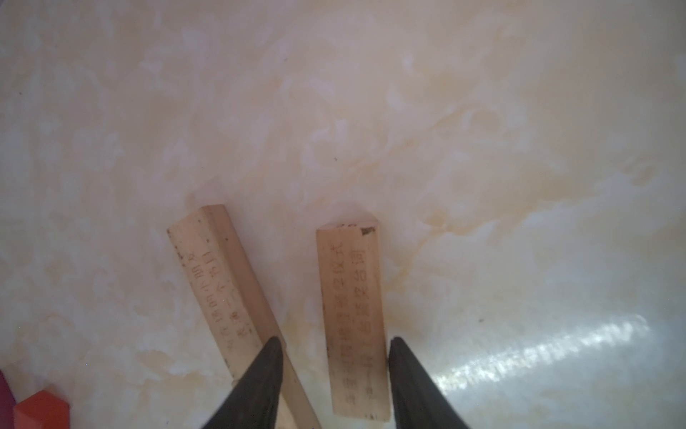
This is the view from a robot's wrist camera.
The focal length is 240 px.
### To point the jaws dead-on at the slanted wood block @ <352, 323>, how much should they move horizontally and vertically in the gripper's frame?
0.2 in to the right, 0.6 in up

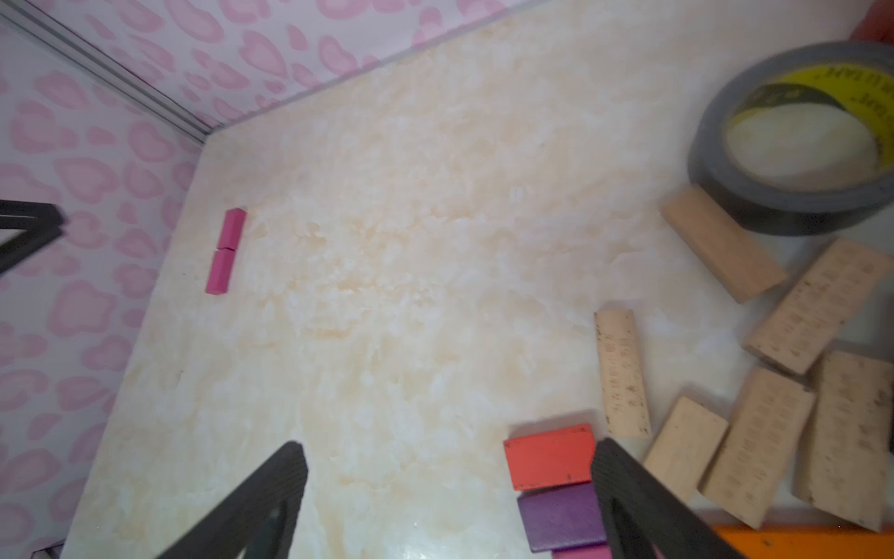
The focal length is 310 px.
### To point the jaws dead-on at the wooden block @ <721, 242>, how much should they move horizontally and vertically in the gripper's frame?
7.0 in to the right, 0.7 in up

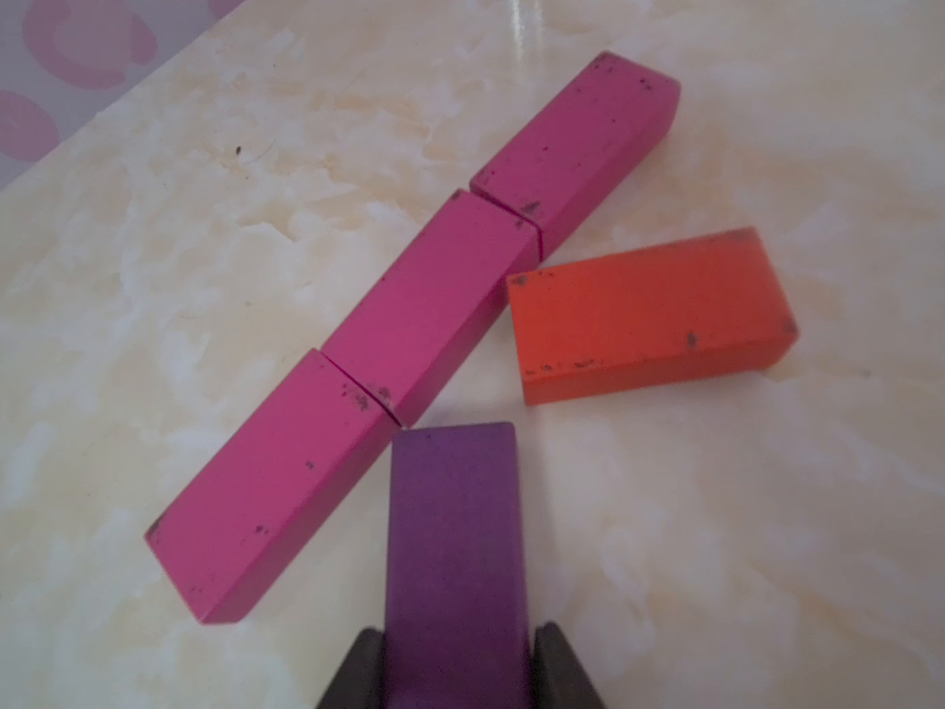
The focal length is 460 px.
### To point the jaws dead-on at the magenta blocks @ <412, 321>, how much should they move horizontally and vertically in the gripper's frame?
0.5 in to the left, 1.9 in up

